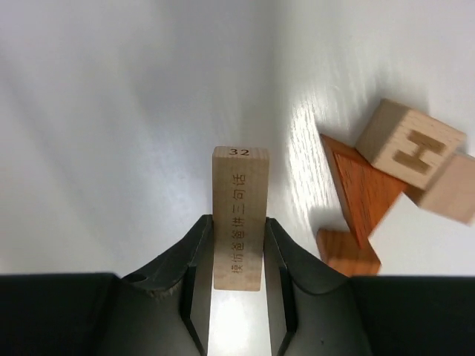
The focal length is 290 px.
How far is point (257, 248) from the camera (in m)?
0.136
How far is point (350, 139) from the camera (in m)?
0.162
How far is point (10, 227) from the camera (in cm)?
19.6
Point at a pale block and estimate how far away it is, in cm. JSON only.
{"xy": [240, 167], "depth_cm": 12.0}
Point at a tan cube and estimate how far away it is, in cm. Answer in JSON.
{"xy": [449, 196], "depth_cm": 14.3}
